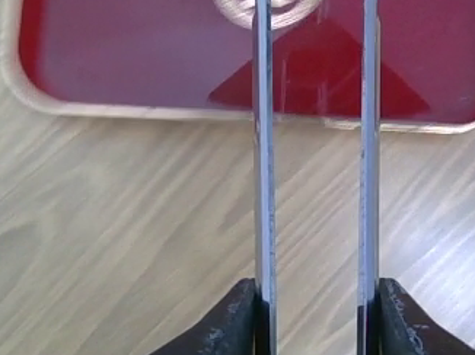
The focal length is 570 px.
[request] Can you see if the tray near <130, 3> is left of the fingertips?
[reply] Yes
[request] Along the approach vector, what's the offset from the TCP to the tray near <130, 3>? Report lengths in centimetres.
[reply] 18.9
